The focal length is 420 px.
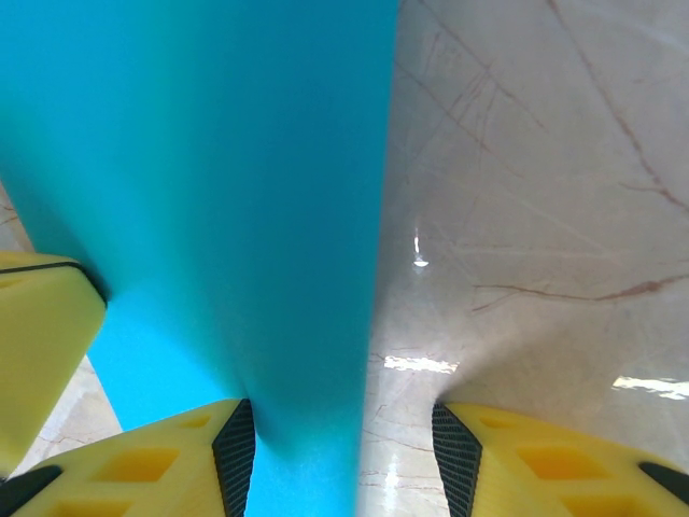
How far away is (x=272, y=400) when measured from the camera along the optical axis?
3.98 inches

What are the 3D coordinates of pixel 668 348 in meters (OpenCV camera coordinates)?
(0.051, 0.014, 0.065)

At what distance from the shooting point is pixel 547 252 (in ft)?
0.204

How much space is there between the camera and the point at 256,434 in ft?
0.368

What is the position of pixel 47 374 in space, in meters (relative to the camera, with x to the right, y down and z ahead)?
(-0.061, 0.024, 0.087)

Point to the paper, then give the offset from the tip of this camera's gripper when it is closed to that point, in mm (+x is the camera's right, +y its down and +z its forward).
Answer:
(216, 194), offset (-23, -47, -18)

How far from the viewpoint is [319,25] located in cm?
5.4

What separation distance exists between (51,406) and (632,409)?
0.113 m

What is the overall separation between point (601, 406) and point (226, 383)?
0.080m

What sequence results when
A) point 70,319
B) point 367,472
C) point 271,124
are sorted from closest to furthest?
point 271,124, point 70,319, point 367,472

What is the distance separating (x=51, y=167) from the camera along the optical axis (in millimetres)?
85

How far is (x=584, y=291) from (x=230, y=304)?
65 millimetres

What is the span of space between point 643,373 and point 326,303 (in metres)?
0.054

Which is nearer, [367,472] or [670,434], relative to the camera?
[670,434]

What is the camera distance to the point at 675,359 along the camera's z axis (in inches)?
2.57

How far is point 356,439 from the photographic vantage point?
0.345 ft

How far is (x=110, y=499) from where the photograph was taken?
57 millimetres

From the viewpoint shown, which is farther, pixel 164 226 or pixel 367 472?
pixel 367 472
